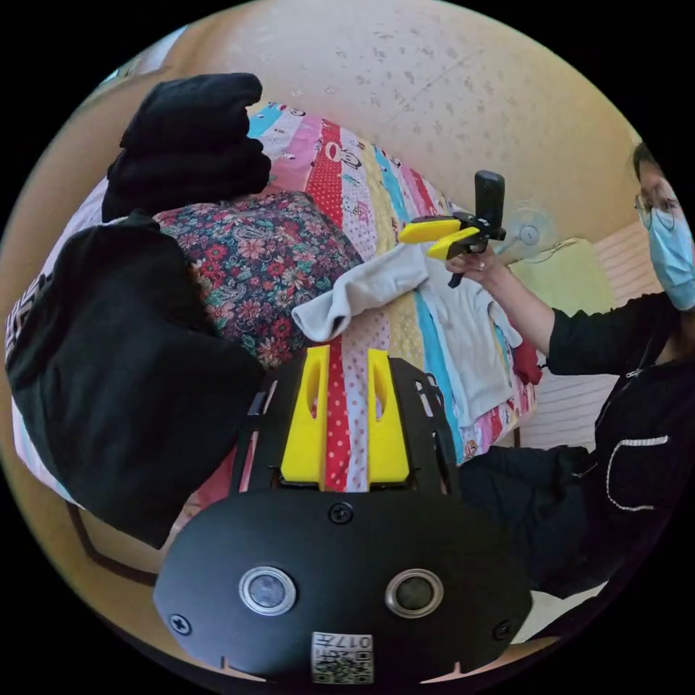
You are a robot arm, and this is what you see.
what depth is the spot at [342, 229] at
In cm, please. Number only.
49.6
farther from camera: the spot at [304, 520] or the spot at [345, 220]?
spot at [345, 220]
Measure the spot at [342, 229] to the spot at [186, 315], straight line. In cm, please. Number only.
46.7
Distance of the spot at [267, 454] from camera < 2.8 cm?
No.
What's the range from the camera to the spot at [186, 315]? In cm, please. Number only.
17.4
